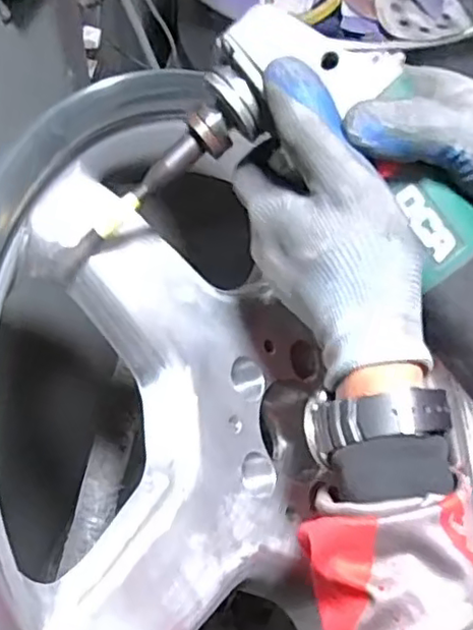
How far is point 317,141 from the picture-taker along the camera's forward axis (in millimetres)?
304

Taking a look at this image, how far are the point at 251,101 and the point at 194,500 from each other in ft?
0.72

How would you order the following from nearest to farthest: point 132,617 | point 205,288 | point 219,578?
point 132,617 → point 219,578 → point 205,288

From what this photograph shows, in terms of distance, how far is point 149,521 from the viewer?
1.098 feet

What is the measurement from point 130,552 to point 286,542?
0.12 m

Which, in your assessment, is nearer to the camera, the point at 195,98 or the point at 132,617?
the point at 132,617

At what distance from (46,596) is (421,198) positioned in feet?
0.92

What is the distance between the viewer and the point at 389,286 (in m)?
0.31

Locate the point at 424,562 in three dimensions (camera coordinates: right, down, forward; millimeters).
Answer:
(79, 107, 262)

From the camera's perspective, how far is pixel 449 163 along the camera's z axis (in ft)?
1.06

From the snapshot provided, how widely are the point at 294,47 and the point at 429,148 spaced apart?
0.266ft

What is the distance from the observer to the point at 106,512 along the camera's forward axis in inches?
22.25

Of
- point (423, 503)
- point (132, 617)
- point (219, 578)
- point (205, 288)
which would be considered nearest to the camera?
point (423, 503)

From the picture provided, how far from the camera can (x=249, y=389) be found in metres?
0.43

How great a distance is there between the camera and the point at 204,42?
896 millimetres

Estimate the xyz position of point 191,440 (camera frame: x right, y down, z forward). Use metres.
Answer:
(-0.028, 0.079, 0.373)

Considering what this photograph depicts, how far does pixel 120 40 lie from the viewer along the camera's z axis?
33.17 inches

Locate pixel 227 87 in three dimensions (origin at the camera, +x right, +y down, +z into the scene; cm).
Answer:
(-0.7, -11.3, 33.4)

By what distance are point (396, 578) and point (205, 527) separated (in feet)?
0.42

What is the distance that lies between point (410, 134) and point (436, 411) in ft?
0.42

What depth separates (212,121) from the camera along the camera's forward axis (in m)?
0.34

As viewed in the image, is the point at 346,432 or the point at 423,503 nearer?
the point at 423,503

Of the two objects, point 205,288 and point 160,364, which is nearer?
point 160,364
